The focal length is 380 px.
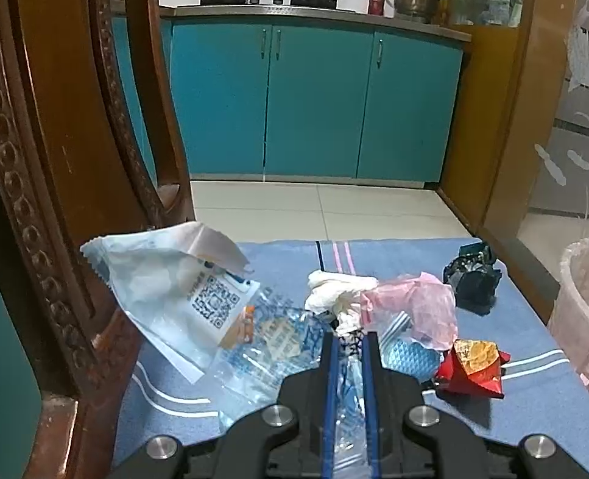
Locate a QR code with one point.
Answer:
(217, 303)

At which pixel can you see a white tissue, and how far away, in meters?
[332, 288], 0.334 meters

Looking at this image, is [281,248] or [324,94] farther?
[324,94]

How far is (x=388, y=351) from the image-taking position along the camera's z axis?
0.265 m

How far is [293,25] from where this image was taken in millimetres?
1329

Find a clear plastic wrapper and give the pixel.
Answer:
(265, 346)

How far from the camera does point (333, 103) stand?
150.5 centimetres

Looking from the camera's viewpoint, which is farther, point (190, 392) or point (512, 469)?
point (190, 392)

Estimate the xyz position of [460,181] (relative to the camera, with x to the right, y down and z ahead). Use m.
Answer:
(0.719, -0.261, 1.508)

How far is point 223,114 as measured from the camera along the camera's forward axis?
1514 mm

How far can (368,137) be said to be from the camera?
158.7 centimetres

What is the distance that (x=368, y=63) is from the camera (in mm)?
1414

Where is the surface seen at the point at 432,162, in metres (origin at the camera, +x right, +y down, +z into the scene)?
(0.640, -0.369, 1.655)

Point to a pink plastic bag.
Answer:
(417, 303)

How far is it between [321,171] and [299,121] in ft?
0.836

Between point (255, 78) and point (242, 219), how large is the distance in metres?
0.583

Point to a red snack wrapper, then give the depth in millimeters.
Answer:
(472, 367), 255 millimeters

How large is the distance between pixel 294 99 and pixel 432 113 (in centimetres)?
61.6

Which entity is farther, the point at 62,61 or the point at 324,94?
the point at 324,94

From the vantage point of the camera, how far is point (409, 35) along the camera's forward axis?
1.346 metres

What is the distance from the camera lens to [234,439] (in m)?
0.066

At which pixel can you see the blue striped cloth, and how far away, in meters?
(521,395), 0.264 meters

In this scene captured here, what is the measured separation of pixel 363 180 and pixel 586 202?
1.046 meters
